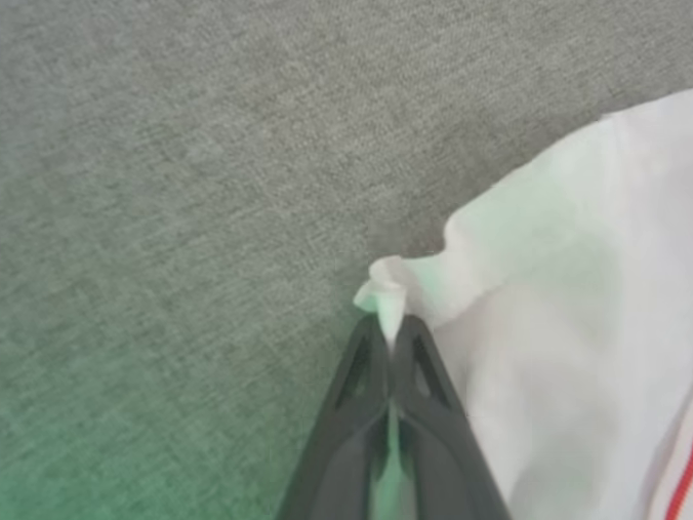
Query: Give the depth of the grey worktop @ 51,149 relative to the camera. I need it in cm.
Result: 10.3
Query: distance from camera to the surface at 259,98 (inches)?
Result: 4.4
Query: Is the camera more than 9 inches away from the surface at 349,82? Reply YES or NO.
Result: NO
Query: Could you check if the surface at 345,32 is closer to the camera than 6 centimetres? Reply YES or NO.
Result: NO
